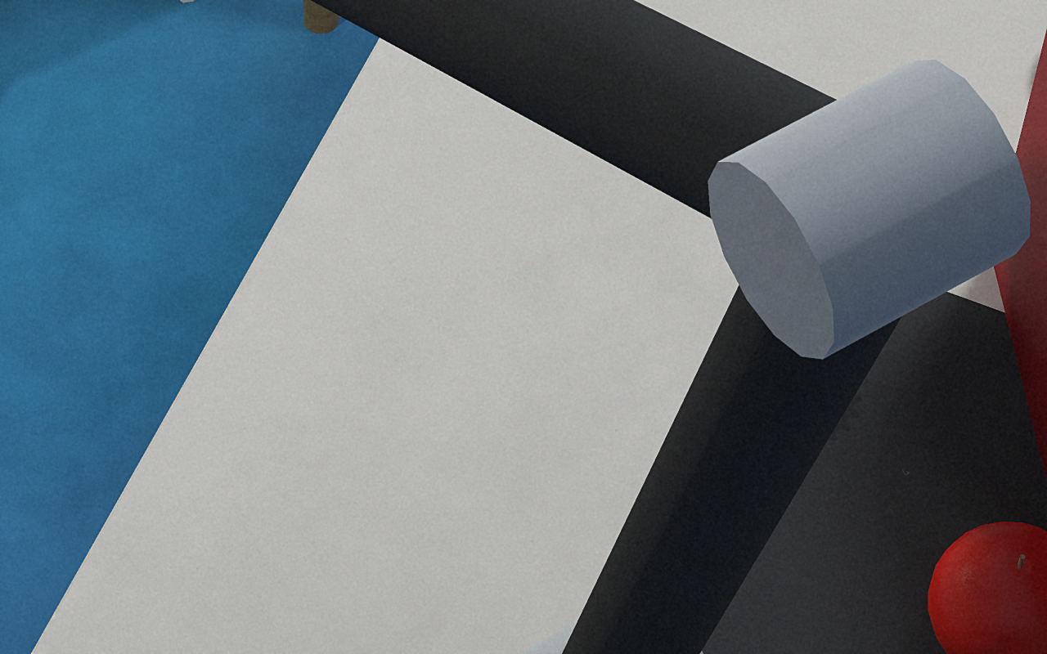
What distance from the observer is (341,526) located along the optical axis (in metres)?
1.83

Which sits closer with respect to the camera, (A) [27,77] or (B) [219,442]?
(B) [219,442]

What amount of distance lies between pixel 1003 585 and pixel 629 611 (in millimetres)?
310

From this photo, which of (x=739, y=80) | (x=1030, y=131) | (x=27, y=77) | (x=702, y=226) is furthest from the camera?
(x=27, y=77)

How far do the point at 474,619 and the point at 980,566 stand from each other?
0.25m

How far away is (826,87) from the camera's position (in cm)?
198.1

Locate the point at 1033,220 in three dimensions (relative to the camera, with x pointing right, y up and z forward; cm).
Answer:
(25.6, 5.4, 182.3)

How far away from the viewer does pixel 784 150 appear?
3.732ft

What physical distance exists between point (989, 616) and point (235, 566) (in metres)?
0.38

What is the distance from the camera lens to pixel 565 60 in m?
1.24

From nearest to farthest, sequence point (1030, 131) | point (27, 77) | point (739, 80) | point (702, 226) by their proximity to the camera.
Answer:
point (739, 80)
point (1030, 131)
point (702, 226)
point (27, 77)

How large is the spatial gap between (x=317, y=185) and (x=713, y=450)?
0.66 m

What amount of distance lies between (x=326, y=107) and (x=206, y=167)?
109 millimetres

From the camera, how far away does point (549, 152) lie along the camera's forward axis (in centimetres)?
195.4

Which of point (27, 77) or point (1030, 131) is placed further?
point (27, 77)

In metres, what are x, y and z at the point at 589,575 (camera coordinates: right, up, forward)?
(0.033, -0.124, 1.818)

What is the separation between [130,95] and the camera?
2.85 metres

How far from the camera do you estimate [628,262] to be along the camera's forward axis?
6.291ft

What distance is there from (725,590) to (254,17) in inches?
59.88

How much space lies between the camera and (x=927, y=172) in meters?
1.13

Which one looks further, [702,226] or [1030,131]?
[702,226]

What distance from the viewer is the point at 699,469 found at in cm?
133.6

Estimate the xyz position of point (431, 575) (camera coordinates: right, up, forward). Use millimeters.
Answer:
(-46, -125, 1816)
